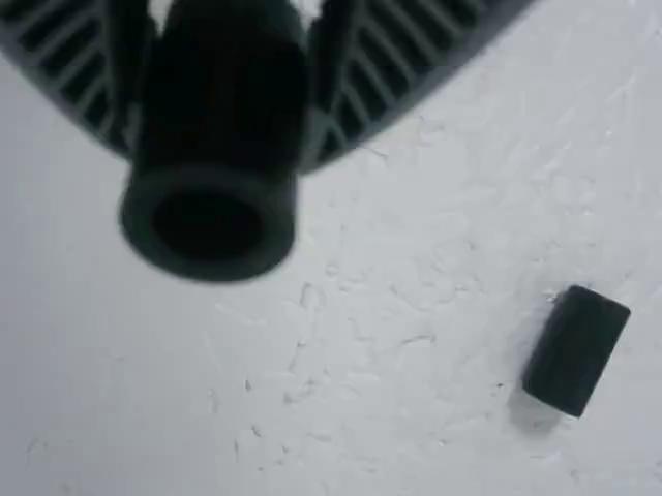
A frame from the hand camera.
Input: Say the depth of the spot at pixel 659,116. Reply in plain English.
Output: Roughly 211 millimetres from the viewpoint.
